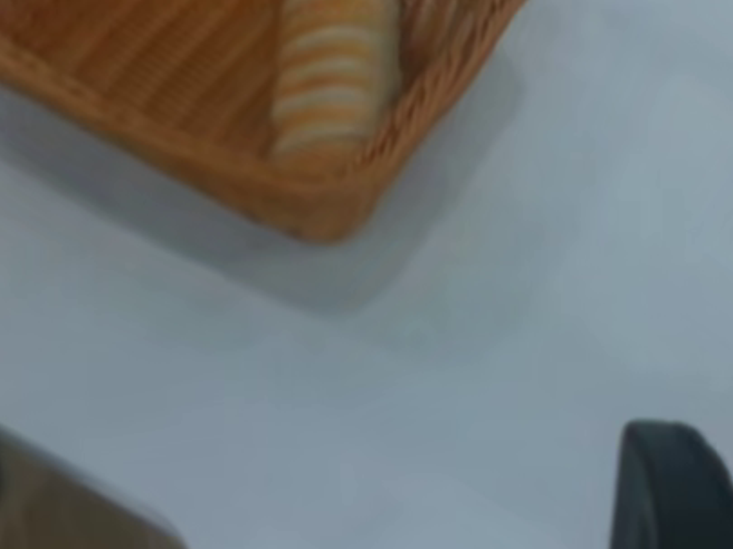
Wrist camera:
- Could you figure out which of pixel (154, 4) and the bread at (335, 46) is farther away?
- My answer is pixel (154, 4).
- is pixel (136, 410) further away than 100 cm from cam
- Nope
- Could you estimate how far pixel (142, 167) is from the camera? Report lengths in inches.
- I'd say 22.1 in.
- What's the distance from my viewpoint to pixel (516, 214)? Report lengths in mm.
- About 553 mm.
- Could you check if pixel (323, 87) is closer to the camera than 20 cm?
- Nope
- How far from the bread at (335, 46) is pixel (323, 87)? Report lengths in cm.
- Roughly 2.4 cm in a straight line.
